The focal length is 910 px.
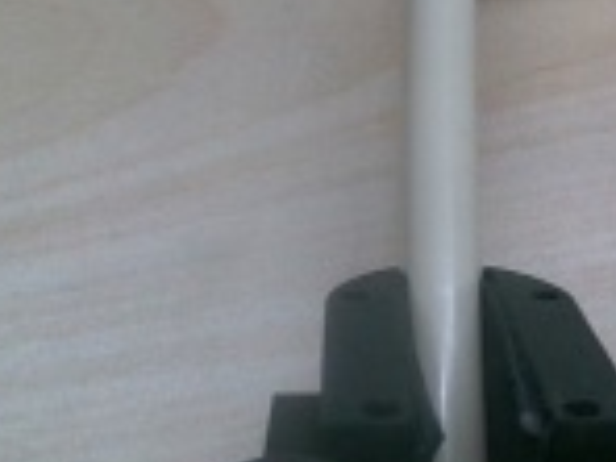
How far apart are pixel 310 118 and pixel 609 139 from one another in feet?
0.158

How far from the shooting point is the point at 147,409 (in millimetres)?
132

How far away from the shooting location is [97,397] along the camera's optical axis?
0.437ft

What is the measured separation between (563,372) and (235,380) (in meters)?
0.064

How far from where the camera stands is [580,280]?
5.32 inches

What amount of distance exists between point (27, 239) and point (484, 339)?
7.9 centimetres

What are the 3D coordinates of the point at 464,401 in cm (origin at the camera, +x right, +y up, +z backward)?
(1.6, -1.8, -9.2)

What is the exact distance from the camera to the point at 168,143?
14.7 centimetres

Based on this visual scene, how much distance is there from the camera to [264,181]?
0.144 meters

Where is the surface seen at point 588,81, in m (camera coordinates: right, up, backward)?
(0.046, 0.024, -0.148)

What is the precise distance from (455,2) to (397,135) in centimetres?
3.2

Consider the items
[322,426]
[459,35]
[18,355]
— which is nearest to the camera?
[322,426]

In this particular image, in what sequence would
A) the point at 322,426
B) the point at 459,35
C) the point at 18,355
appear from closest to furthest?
the point at 322,426 → the point at 459,35 → the point at 18,355

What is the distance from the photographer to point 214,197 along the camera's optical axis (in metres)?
0.144

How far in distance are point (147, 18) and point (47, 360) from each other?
2.35 inches

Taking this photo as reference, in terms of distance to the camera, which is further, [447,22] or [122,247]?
[122,247]

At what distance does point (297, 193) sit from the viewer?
0.143 meters

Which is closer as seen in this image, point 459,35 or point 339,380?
point 339,380

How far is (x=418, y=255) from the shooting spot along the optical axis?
10.2cm

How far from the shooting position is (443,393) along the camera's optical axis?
92 mm

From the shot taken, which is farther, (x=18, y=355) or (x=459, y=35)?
(x=18, y=355)

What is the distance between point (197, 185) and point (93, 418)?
0.039m

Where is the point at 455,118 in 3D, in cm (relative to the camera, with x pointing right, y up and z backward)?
(1.8, 1.3, -10.9)
